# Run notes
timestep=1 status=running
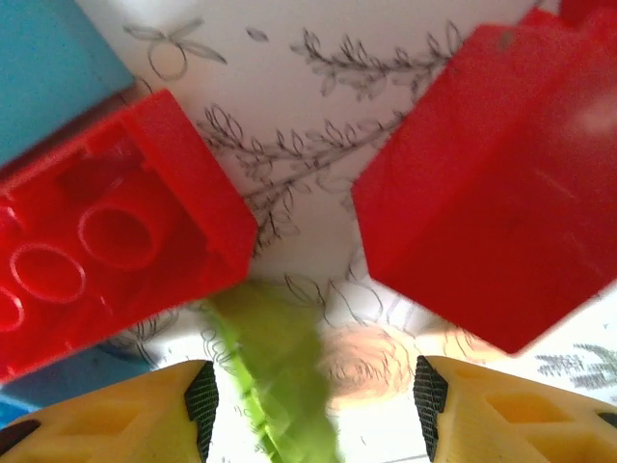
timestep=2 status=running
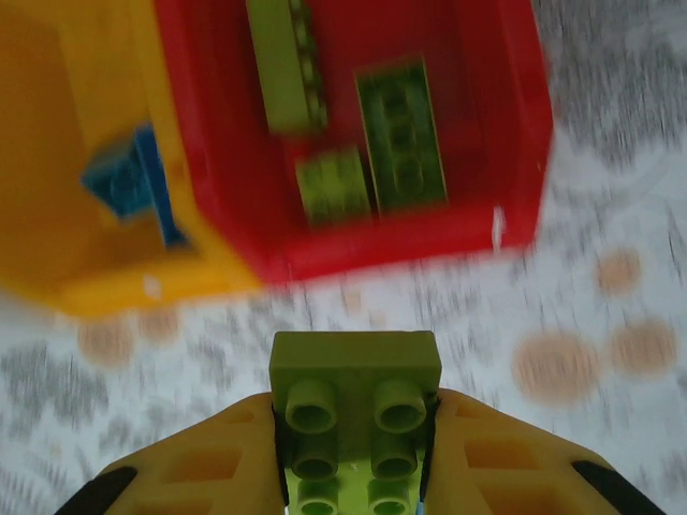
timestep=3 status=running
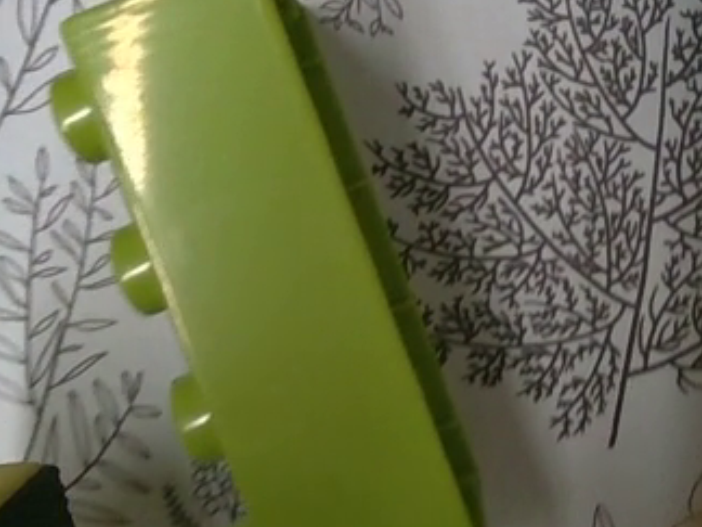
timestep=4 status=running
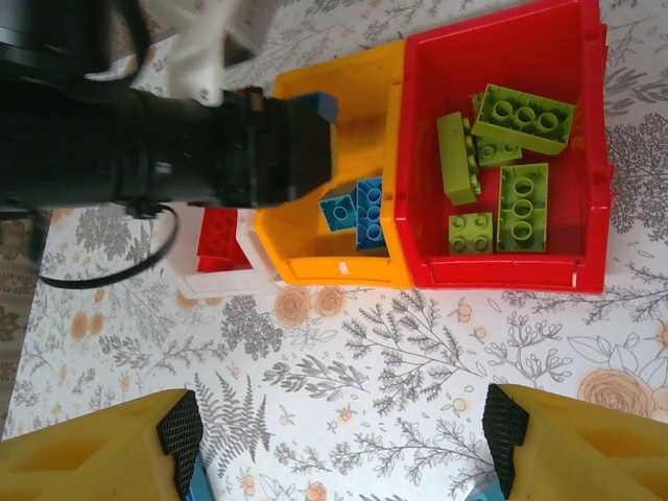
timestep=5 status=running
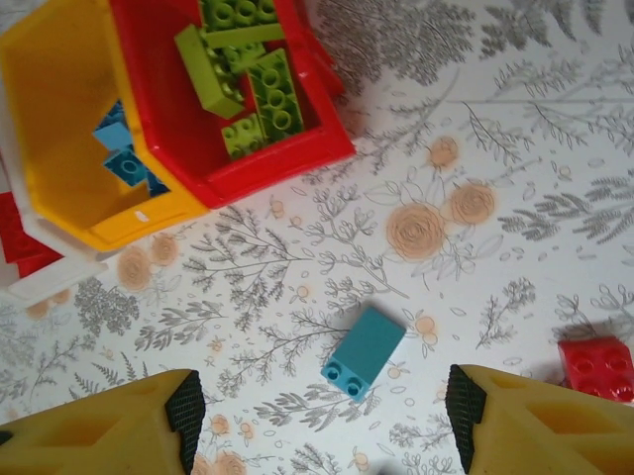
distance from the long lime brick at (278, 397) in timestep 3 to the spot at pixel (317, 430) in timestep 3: 0.5cm
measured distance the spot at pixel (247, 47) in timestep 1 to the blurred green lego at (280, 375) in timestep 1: 7.2cm
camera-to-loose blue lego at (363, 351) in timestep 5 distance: 25.6cm
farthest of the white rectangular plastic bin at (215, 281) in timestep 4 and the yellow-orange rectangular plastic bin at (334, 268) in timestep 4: the white rectangular plastic bin
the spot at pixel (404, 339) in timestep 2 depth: 8.6cm
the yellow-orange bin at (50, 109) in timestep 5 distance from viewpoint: 31.2cm
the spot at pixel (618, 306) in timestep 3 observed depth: 10.6cm
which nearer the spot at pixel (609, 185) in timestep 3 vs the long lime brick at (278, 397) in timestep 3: the long lime brick at (278, 397) in timestep 3
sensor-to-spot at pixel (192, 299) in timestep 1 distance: 6.5cm
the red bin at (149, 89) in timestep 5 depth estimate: 25.4cm
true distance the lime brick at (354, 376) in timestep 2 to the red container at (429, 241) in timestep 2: 10.1cm
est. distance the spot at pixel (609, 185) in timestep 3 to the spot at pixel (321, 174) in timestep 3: 4.5cm
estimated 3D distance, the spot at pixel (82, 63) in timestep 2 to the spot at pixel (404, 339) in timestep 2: 25.7cm
